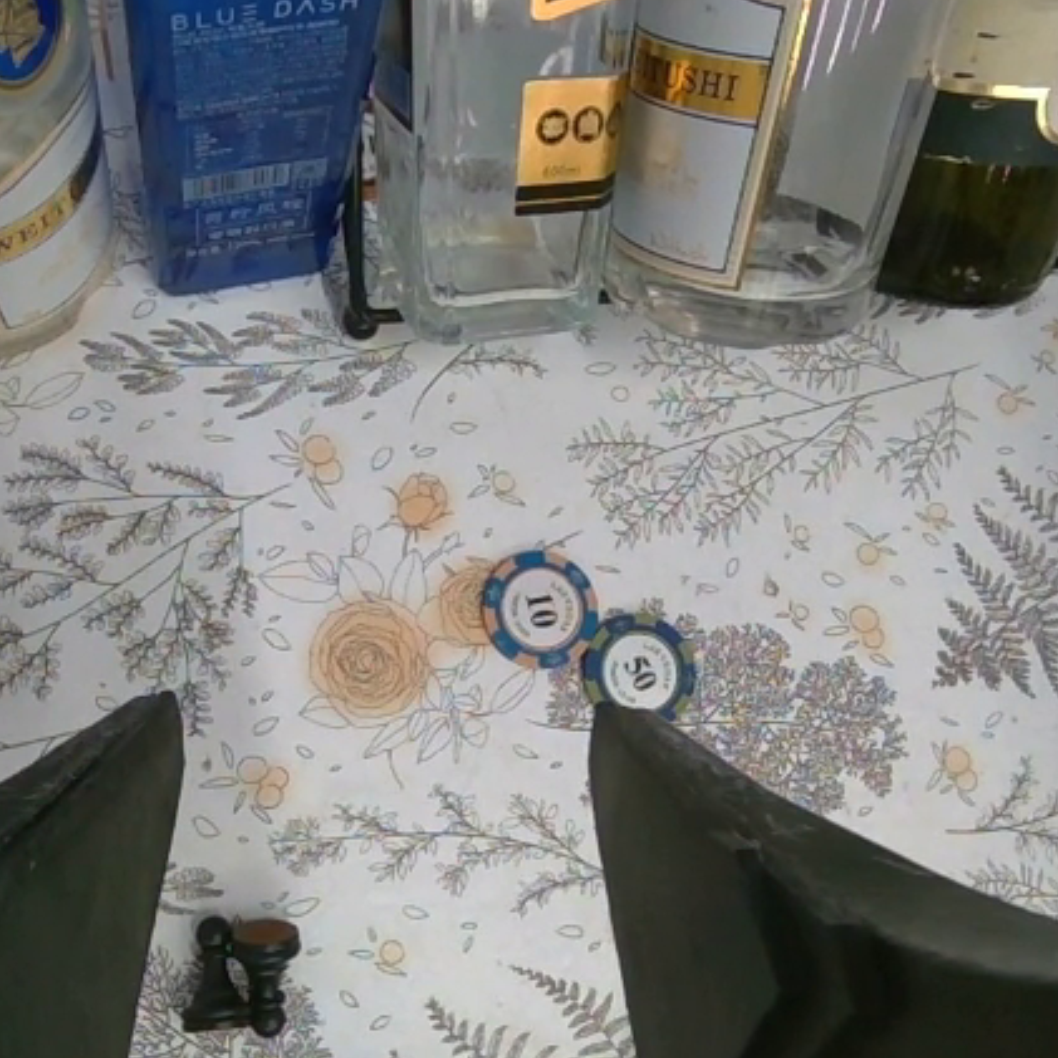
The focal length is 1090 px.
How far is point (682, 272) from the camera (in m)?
0.318
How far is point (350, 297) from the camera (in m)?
0.349
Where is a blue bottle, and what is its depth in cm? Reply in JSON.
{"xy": [250, 49], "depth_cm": 24.3}
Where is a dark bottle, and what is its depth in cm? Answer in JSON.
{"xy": [1034, 56], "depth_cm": 31.0}
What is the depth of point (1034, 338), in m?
0.418
